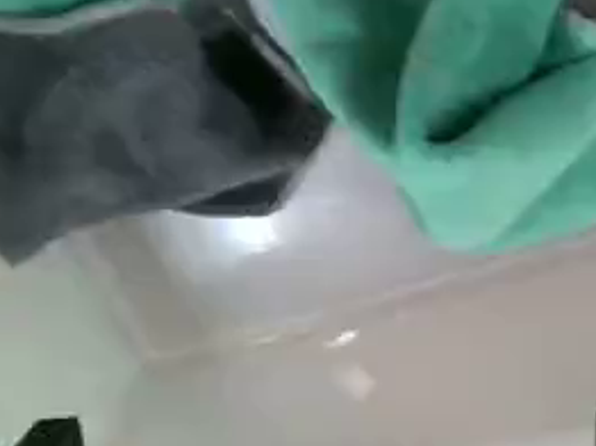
farther object (the surface at (171, 37) | the surface at (228, 283)): surface at (228, 283)
shallower of the surface at (544, 276) and the surface at (460, 240): surface at (460, 240)
excess range of the surface at (183, 265) relative to the surface at (569, 178) (inches): 4.4
